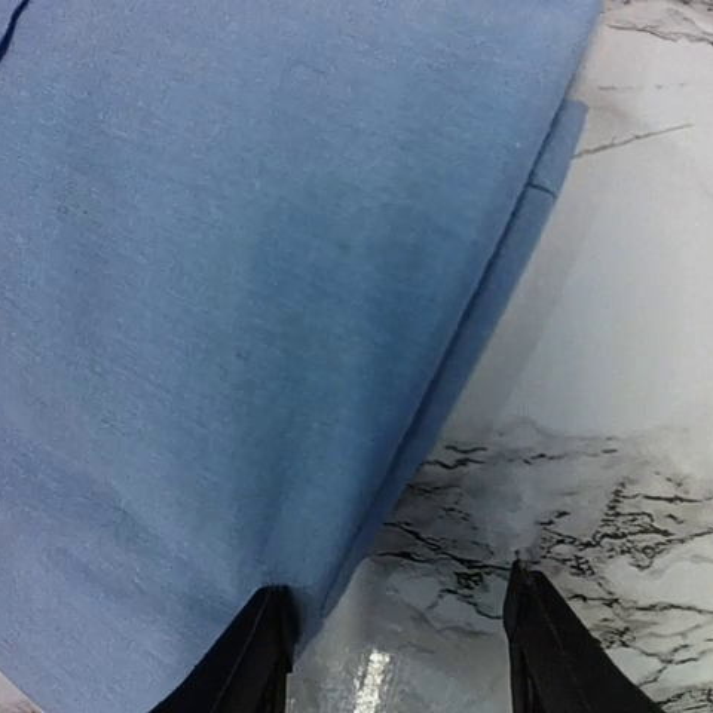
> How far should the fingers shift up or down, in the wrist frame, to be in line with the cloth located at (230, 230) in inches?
up 2.7
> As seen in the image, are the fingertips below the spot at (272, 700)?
no
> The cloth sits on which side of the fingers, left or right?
left
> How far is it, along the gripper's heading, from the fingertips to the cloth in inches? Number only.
1.3
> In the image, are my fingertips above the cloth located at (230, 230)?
no
